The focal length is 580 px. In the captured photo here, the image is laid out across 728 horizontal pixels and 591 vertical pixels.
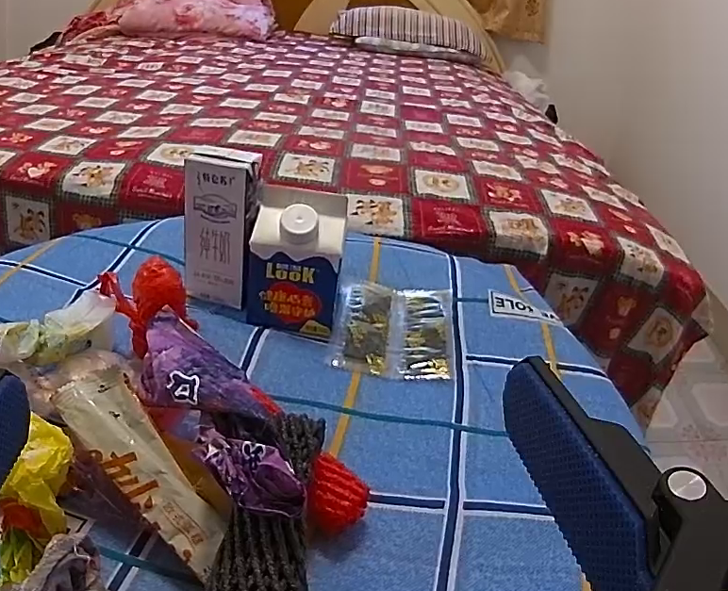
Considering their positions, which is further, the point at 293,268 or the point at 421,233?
the point at 421,233

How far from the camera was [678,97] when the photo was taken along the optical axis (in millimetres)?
1998

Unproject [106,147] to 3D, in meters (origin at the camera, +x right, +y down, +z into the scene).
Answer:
(-0.392, -0.222, 0.806)

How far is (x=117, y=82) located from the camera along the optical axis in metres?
1.240

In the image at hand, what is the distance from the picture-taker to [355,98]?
1.306 m

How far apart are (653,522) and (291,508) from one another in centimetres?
18.8

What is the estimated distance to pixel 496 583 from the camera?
0.287 m

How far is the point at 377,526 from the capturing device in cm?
31.7

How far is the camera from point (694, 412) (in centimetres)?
138.1

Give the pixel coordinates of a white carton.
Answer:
[217,222]

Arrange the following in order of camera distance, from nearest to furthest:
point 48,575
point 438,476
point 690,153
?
point 48,575, point 438,476, point 690,153

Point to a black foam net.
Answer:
[258,567]

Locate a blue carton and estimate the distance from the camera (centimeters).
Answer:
[296, 269], 45.7 centimeters

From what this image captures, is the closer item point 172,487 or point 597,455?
point 597,455

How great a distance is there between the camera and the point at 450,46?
210.3 centimetres

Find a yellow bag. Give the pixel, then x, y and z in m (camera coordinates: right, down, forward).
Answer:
(39, 463), at (-0.135, 0.078, 0.217)

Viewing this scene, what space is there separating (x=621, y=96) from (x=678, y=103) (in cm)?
55.3

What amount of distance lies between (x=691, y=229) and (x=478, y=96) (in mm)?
1035

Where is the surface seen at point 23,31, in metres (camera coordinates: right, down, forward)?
(-1.753, -1.349, 2.419)

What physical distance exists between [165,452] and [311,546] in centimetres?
9.6

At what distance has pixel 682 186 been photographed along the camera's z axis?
6.548 feet

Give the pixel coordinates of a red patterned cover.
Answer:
(230, 123)
